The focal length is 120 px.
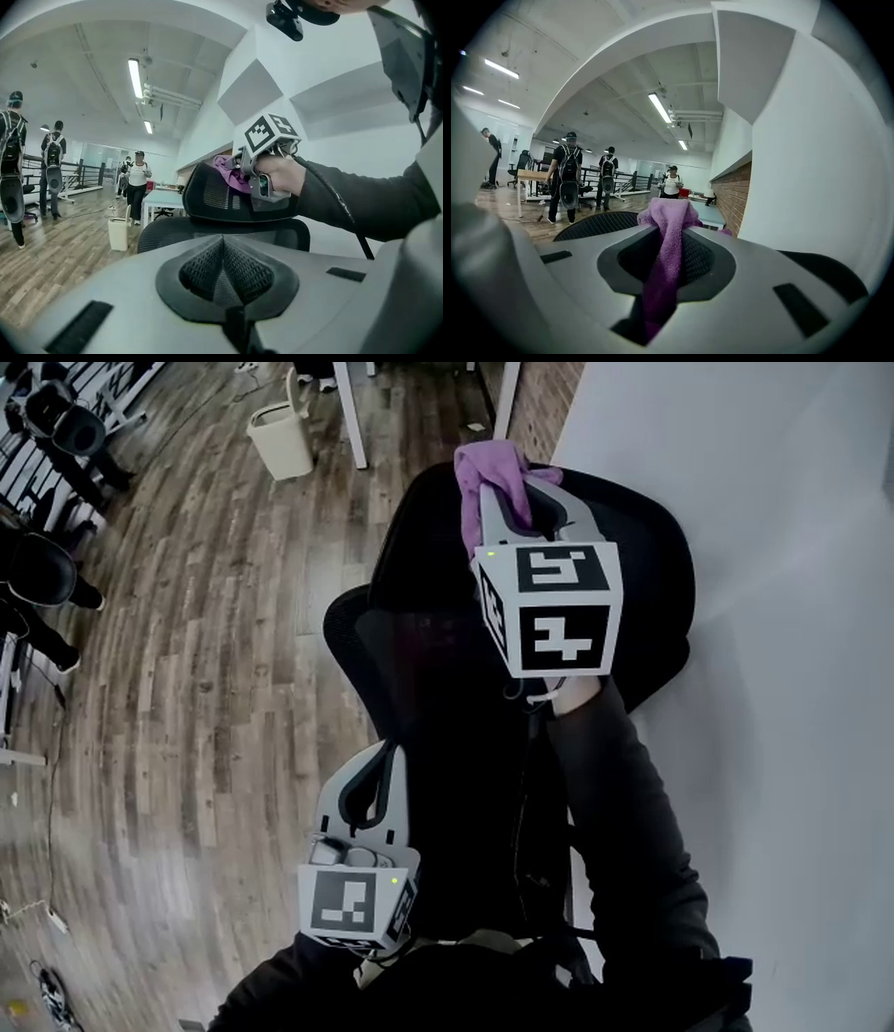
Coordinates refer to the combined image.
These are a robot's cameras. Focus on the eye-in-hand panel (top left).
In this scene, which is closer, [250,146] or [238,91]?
[250,146]

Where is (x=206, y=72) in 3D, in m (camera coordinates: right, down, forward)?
(-0.278, -2.022, 1.815)

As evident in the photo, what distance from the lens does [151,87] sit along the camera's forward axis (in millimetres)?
1902

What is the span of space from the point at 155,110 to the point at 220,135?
298.7 centimetres

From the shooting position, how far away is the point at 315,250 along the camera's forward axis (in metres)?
0.362

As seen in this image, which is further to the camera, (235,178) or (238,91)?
(238,91)

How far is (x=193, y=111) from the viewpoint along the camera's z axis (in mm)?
3023

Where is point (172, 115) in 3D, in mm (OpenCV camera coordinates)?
(-1530, -1955, 3273)

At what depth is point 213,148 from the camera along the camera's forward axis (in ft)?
4.253

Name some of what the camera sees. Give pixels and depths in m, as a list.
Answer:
- headrest (229, 202): 0.307 m

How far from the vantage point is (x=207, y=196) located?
0.280 meters

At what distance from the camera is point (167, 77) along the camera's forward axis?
2.018 m

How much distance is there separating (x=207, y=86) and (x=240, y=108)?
220.8 centimetres

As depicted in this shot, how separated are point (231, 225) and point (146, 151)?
5.118 m

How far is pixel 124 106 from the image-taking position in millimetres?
2877

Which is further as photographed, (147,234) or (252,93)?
(252,93)

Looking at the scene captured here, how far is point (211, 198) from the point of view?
28.4cm

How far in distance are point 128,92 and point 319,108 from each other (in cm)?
405.9
